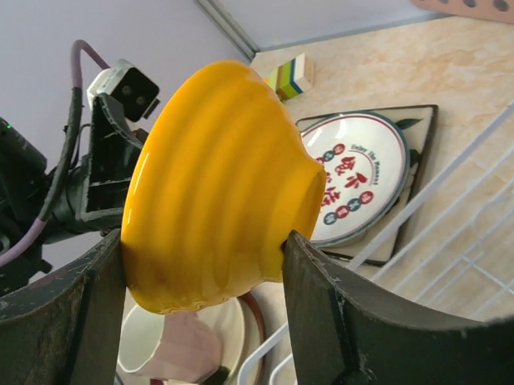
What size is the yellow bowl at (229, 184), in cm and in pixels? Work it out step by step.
True size ≈ 10.0 cm
Opposite edges: (187, 310), (263, 81)
Size in pixels = sqrt((263 - 187)^2 + (310 - 81)^2) = 241 px
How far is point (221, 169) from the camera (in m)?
0.131
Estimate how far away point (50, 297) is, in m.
0.078
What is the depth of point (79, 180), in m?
0.261
